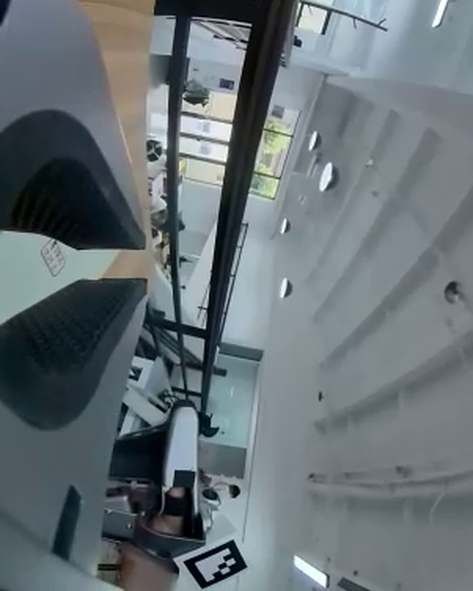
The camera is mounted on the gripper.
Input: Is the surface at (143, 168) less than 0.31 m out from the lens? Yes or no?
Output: No
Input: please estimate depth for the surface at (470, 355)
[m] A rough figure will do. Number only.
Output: 1.9
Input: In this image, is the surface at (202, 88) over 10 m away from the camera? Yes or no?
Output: No
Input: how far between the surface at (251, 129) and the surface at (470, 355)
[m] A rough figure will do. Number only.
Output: 3.1
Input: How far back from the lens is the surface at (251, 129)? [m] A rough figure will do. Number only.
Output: 0.5
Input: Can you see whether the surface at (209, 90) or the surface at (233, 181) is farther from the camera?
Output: surface at (209, 90)
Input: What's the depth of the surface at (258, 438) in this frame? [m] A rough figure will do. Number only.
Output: 5.2
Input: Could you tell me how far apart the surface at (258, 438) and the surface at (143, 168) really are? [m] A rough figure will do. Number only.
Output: 6.0
